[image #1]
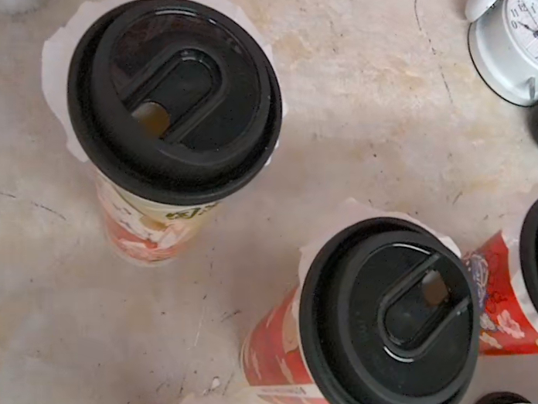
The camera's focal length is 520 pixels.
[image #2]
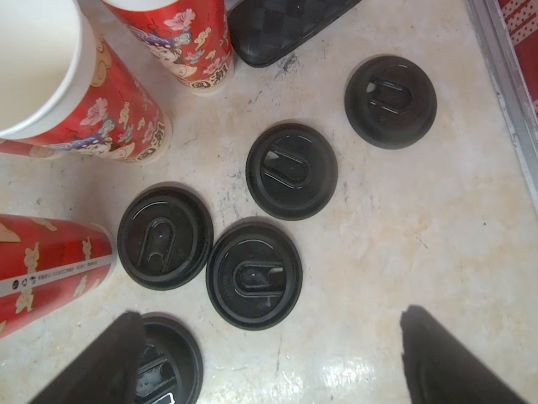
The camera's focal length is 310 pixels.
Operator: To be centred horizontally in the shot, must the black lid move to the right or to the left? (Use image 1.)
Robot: right
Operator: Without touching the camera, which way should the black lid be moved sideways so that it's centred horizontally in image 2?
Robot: left
